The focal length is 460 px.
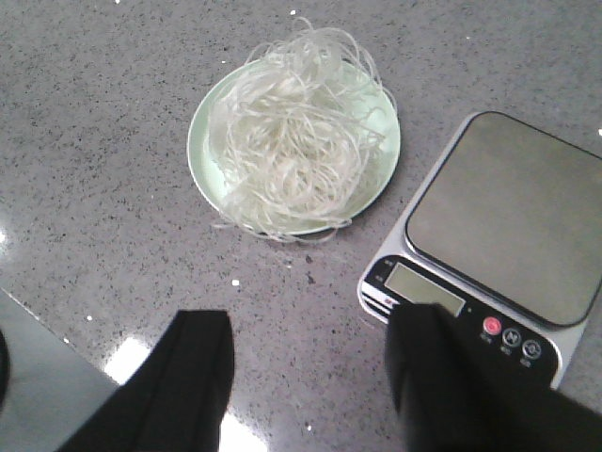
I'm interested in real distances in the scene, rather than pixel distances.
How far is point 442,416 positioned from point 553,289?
28.8 centimetres

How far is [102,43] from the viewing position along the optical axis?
0.482 m

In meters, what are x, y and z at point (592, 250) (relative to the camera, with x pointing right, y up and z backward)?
(0.208, -0.025, -0.330)

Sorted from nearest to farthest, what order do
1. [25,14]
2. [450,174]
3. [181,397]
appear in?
[181,397] < [450,174] < [25,14]

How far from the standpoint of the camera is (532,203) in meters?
0.347

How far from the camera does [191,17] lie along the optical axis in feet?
1.609

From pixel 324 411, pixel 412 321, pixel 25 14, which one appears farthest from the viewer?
pixel 25 14

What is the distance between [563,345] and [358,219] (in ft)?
0.557

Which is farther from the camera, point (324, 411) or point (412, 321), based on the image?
point (324, 411)

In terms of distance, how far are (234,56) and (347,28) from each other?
11.8 cm

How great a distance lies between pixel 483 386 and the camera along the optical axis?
7.9 centimetres

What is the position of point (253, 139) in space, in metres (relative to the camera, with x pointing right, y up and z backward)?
(-0.034, 0.057, -0.351)

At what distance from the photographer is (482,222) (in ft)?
1.125

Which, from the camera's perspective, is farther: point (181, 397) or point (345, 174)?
point (345, 174)

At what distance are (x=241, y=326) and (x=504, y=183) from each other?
0.751 ft

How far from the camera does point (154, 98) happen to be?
0.451m

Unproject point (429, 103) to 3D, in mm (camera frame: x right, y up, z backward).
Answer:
(121, 103, -429)

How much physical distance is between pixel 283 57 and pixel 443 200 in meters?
0.171

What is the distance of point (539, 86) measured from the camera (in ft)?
1.414

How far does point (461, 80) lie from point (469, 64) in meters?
0.021

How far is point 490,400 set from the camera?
76mm

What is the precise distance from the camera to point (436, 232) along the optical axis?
0.342m
